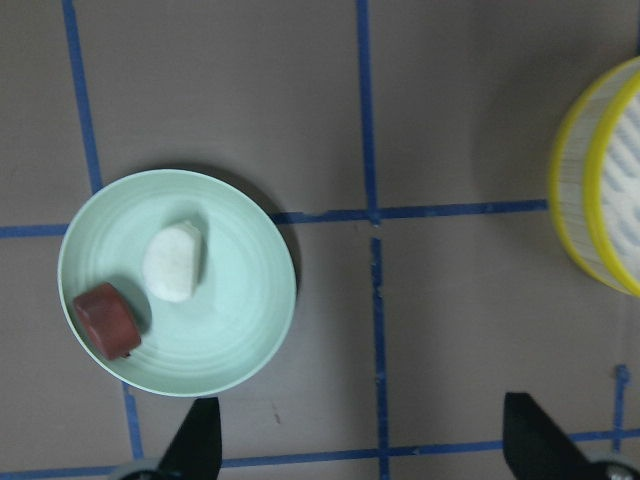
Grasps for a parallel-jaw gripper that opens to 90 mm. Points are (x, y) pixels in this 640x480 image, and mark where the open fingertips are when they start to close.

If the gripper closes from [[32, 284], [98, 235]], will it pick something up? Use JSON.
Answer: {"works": false, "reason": "slips"}

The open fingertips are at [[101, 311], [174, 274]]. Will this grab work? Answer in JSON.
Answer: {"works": false, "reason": "too_narrow"}

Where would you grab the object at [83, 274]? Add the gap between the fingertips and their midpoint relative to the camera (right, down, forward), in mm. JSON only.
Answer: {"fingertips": [[58, 301], [148, 298]], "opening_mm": 80, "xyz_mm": [-196, 52, 415]}

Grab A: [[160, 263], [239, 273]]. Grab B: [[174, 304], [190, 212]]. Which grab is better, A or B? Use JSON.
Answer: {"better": "B", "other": "finger_hits_object"}

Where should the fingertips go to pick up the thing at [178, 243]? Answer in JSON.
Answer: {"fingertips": [[138, 254], [212, 261]]}

